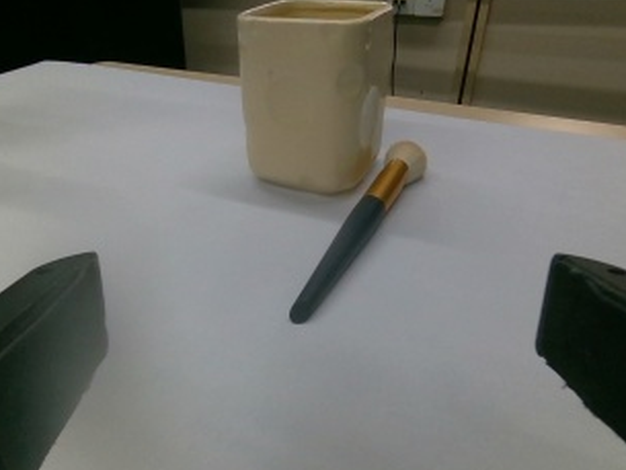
The depth of the cream cup near (315,89) is 0.257 m.
Point (251,259) has a depth from the camera of 0.245 m.
The vector from point (251,259) to the cream cup near (315,89) has a length of 0.104 m.
Point (399,105) lies at roughly 0.494 m from the camera.
In this image, the depth of point (70,237) is roughly 0.262 m.
Point (42,300) lies at roughly 0.069 m from the camera.
